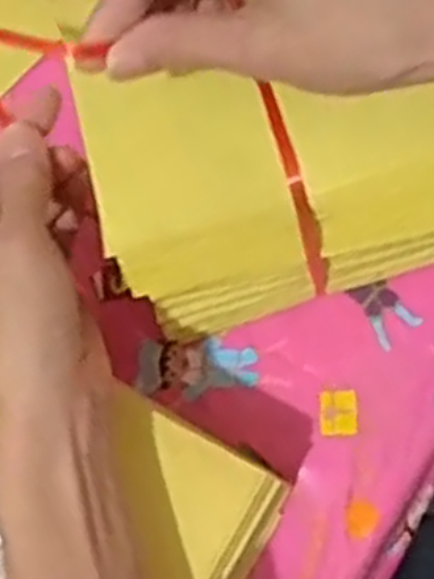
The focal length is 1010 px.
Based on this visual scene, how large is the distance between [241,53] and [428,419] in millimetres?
230

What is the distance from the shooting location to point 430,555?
610 millimetres

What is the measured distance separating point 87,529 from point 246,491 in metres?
0.079

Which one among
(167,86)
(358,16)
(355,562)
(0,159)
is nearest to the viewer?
(358,16)

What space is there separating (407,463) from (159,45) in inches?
9.65

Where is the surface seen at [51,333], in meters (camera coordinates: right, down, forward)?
(-0.061, 0.016, 0.384)

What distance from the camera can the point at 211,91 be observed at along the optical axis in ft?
1.229

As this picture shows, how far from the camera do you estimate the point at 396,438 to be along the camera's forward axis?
0.487 m

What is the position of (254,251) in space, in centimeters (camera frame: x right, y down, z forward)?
(1.6, -1.6, 41.9)

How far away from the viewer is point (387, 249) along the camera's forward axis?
464 millimetres

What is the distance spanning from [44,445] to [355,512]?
172 millimetres

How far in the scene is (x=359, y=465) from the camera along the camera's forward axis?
486 mm

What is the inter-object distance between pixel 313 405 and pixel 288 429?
1.6cm

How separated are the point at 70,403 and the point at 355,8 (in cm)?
17.8

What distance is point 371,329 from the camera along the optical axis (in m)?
0.500

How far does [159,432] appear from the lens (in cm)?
42.9

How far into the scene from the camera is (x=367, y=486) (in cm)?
48.4

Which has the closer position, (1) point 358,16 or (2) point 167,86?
(1) point 358,16

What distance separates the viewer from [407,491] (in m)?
0.484

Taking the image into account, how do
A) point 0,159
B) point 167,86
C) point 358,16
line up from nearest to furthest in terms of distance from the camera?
point 358,16 → point 167,86 → point 0,159

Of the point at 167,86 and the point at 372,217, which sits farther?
the point at 372,217

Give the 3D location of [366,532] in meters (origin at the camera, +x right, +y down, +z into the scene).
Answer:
(0.069, 0.110, 0.478)

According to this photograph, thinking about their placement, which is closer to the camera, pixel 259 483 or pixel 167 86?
pixel 167 86
